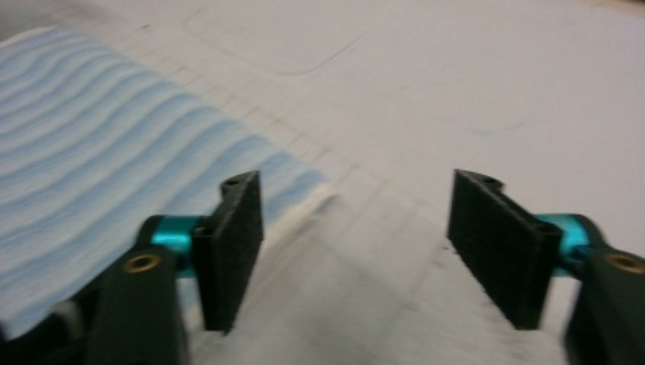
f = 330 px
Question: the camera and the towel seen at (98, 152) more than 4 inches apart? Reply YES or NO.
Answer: YES

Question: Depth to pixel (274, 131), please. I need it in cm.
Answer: 19.7 centimeters.

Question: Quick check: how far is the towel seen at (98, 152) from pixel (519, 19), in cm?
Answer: Just about 31.9 centimeters.

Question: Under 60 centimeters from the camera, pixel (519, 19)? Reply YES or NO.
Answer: YES

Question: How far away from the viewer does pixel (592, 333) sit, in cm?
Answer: Estimated at 5.8 centimeters.

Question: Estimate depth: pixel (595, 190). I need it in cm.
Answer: 16.2 centimeters, roughly.

